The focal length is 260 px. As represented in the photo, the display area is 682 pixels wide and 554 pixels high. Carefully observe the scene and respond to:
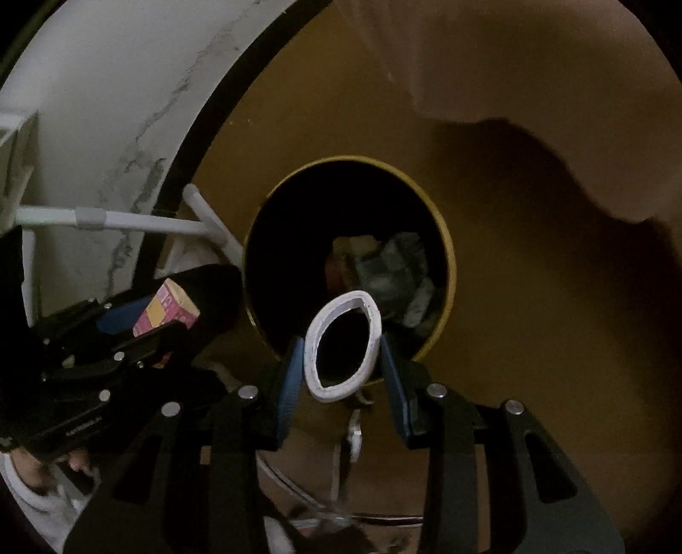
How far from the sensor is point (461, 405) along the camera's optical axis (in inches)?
2.60

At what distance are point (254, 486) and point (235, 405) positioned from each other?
2.7cm

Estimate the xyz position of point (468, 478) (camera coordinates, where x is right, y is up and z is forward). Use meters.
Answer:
(0.029, -0.045, 0.042)

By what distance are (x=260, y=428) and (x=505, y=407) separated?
2.90 inches

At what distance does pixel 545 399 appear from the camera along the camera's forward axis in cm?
26.2

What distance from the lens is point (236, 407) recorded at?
2.59 inches

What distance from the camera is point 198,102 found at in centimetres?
58.1

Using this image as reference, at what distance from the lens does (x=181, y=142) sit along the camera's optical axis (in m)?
0.636

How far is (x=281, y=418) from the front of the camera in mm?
71

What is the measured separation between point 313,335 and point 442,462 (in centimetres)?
9.6

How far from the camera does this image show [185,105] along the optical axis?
0.553 meters

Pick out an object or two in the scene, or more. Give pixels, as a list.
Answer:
- squashed white cup (344, 345)

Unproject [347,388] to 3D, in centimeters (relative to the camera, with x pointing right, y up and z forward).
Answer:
(0.3, -5.2, 11.9)

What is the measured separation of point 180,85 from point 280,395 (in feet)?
2.798

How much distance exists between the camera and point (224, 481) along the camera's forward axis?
42mm
